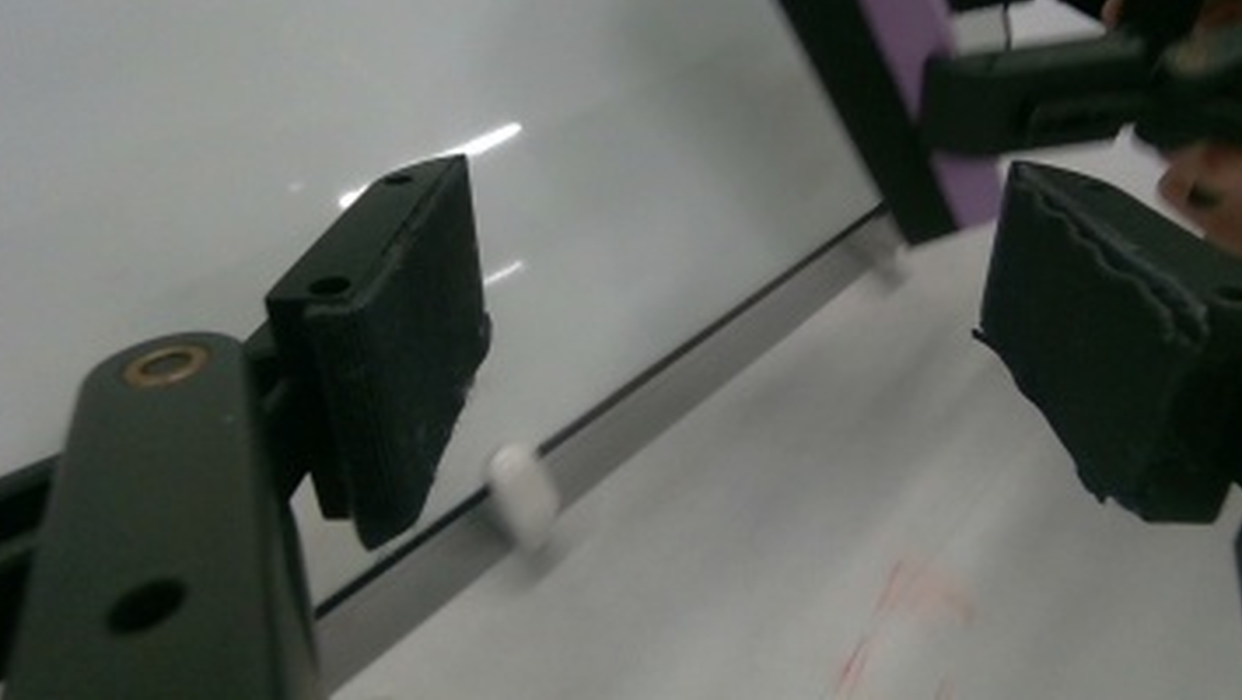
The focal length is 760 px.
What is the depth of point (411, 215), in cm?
8.8
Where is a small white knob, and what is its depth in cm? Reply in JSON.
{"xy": [526, 491], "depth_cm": 17.8}
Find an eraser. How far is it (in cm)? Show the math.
Location: (865, 19)
Endpoints: (811, 57), (941, 7)
Span in pixels = √((941 - 811)² + (57 - 7)²) = 139 px
True span ≈ 2.7 cm
Distance from the camera = focal length · true span / span in pixels = 760 · 2.7 / 139 = 14.8 cm
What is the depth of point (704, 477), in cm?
22.1
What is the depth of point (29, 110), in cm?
12.2
